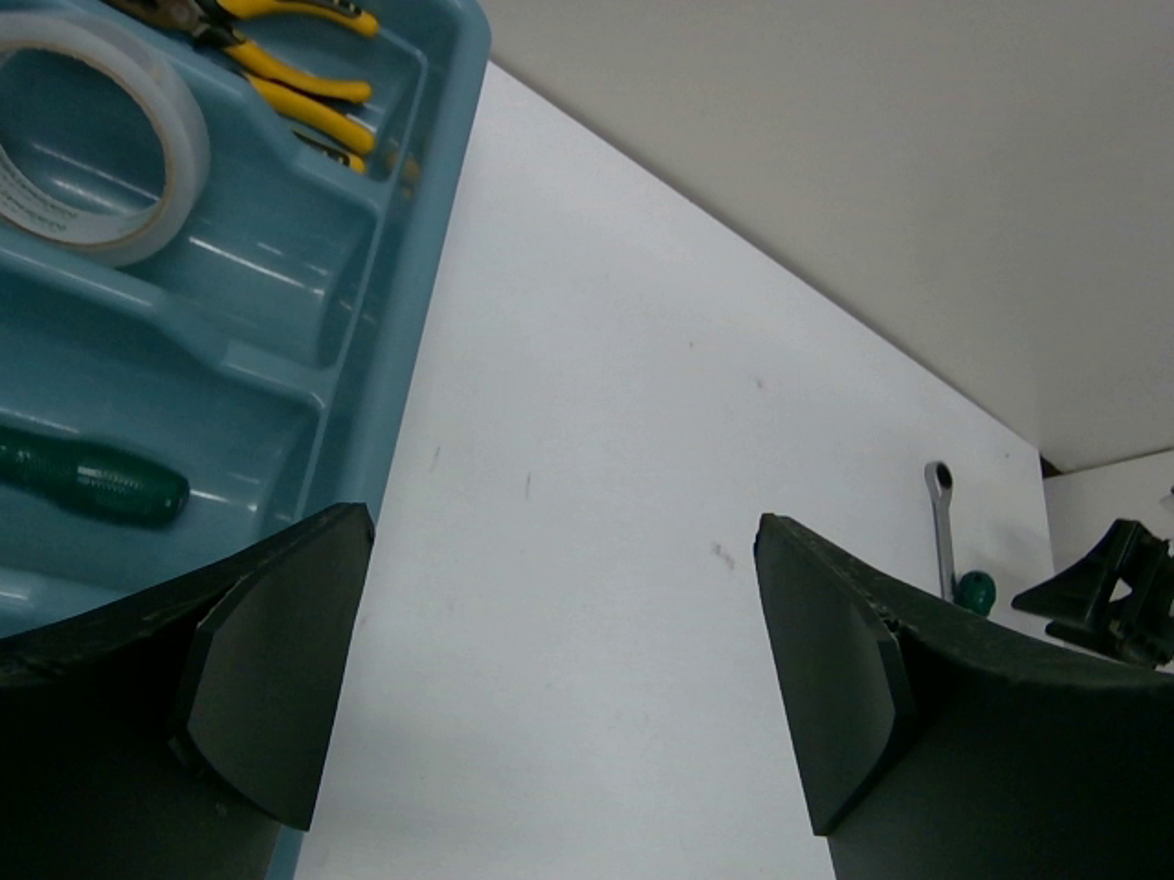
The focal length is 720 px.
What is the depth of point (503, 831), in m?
0.392
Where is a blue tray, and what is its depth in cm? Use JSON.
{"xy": [246, 356], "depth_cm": 32.9}
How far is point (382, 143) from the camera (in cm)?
43.6
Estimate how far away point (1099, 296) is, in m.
0.671
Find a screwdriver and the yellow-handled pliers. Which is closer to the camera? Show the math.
Screwdriver: at (99, 481), depth ≈ 30.2 cm
Yellow-handled pliers: at (290, 90), depth ≈ 41.8 cm
Compare the depths: 30.2 < 41.8
Closer: screwdriver
